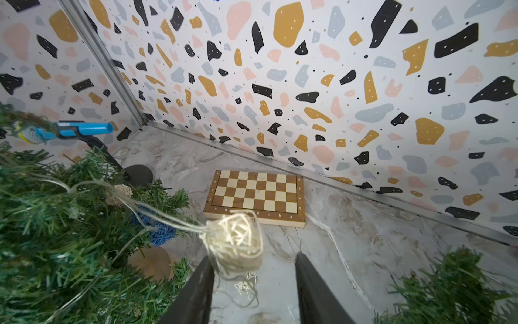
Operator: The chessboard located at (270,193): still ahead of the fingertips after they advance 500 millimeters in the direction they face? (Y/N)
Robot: N
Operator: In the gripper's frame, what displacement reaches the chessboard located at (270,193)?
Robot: 36 millimeters right, 183 millimeters down and 309 millimeters forward
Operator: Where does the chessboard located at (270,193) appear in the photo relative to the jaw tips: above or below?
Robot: above
